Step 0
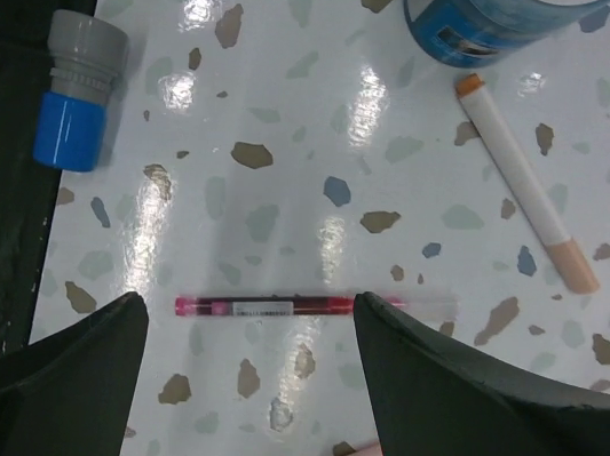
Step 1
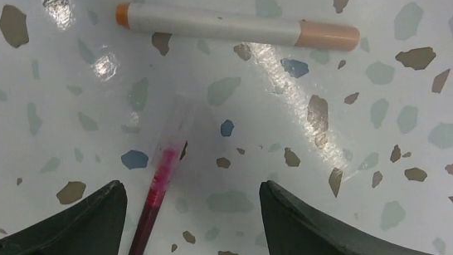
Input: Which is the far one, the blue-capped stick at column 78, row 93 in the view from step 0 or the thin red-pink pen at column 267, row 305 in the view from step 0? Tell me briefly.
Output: The thin red-pink pen, it's more distant.
